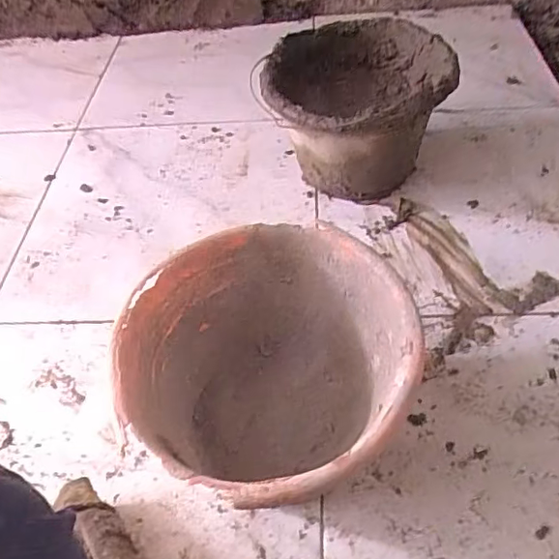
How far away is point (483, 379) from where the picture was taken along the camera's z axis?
557mm

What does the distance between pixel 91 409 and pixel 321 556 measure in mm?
274

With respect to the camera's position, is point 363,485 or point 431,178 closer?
point 363,485

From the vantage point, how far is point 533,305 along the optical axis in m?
0.62

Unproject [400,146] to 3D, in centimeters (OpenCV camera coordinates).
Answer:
(14.6, -16.0, 65.4)

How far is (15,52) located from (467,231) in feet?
3.19

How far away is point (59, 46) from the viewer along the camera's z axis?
109.0 cm

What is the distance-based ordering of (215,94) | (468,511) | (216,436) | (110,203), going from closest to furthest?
(468,511)
(216,436)
(110,203)
(215,94)

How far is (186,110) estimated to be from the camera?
919mm

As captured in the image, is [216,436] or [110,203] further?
[110,203]

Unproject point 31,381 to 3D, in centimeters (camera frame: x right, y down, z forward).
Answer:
(-26.7, 11.0, 59.5)

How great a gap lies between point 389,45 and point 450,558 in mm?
615

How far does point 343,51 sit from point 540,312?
16.48 inches

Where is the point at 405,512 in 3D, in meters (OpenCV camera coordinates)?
(0.111, 0.204, 0.482)

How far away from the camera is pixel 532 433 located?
51.7 centimetres

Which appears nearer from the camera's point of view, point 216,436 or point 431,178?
point 216,436

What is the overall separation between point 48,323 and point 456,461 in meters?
0.47

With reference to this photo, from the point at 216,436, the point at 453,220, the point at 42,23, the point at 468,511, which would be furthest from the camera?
the point at 42,23

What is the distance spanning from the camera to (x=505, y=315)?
609mm

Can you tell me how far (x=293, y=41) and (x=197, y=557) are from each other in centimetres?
59.4

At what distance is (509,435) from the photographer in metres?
0.52

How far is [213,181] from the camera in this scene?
0.79 m

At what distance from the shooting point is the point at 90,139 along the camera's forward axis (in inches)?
34.99
